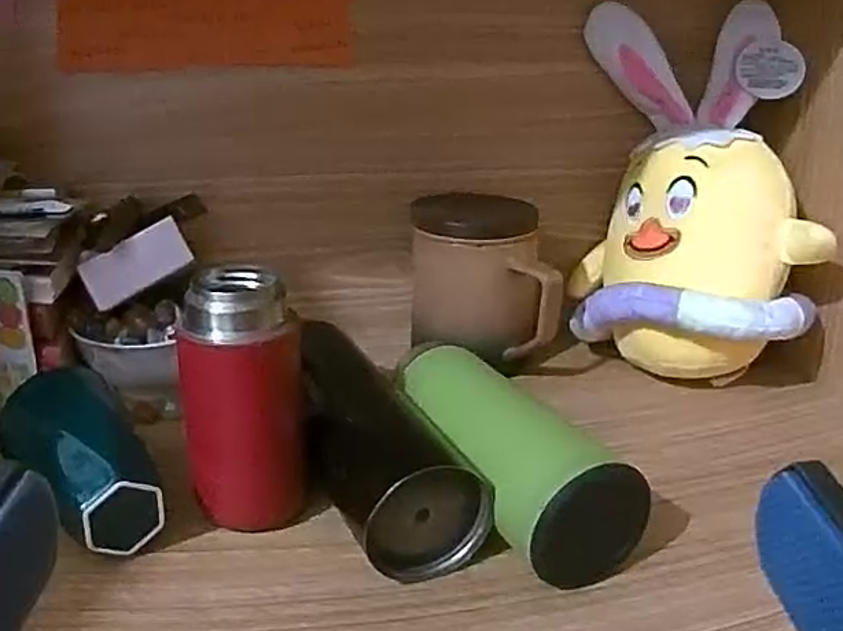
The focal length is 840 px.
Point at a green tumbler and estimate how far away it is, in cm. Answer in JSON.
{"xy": [573, 504], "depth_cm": 34.9}
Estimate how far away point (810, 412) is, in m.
0.529
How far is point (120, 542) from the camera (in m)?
0.371
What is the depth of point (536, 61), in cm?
62.8
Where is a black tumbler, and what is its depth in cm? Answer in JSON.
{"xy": [420, 516], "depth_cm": 37.3}
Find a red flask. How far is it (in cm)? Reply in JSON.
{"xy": [238, 342], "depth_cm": 38.1}
